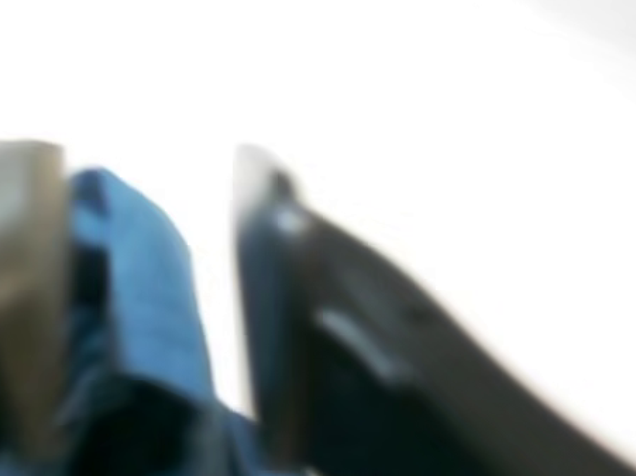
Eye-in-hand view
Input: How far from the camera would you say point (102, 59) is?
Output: Maybe 0.282 m.
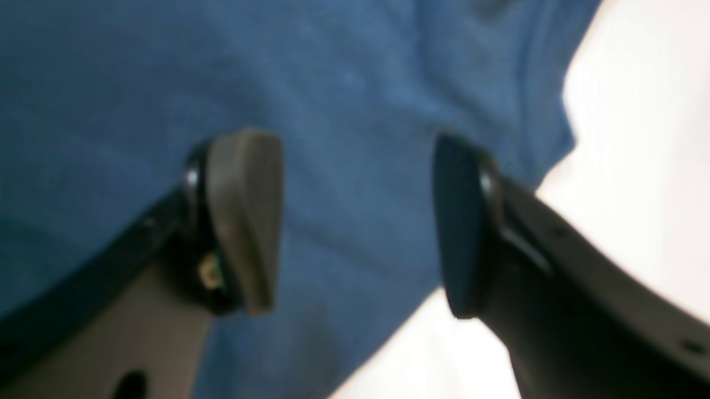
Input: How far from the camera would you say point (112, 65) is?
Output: Maybe 0.175 m.
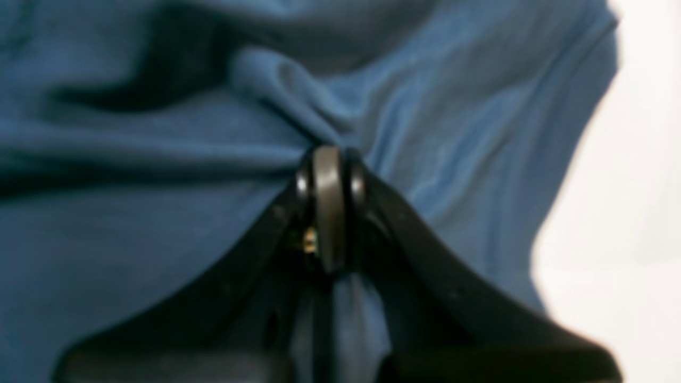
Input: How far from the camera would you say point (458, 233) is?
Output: Maybe 0.119 m.
